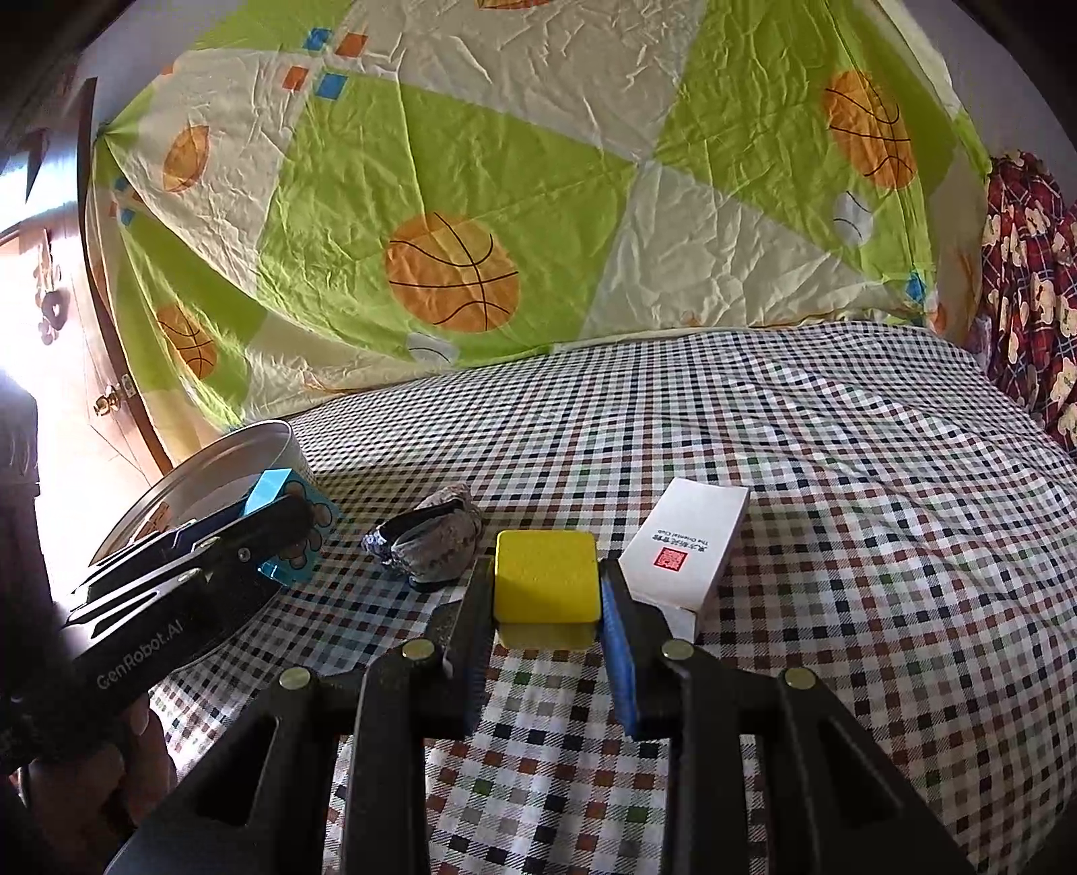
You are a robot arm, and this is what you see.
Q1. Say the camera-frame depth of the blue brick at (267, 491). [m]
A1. ~0.145m

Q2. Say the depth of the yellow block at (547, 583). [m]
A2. ~0.106m

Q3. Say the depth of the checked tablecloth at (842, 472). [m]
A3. ~0.200m

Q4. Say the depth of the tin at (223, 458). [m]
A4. ~0.356m

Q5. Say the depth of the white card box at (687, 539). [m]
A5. ~0.162m

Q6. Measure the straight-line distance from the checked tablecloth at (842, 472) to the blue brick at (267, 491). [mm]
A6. ~298mm

